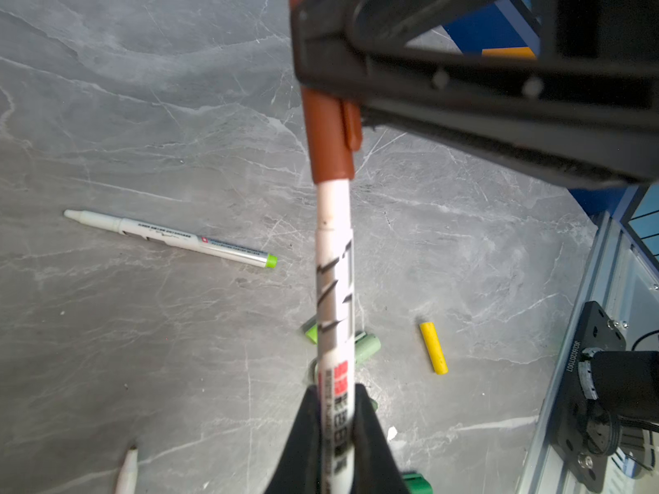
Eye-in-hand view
Prompt: need distance the brown cap seen at (x=332, y=133) to the yellow cap seen at (x=433, y=348)
Response: 225 mm

Prompt: Looking at this photo, what's the depth of the brown cap seen at (x=332, y=133)?
Response: 65 mm

Prompt: If I'm looking through this camera, how far away is the yellow cap seen at (x=433, y=348)?
Response: 241 mm

Prompt: Teleop here, how wide is the brown cap seen at (x=332, y=133) so I can set the jaws?
Response: 13 mm

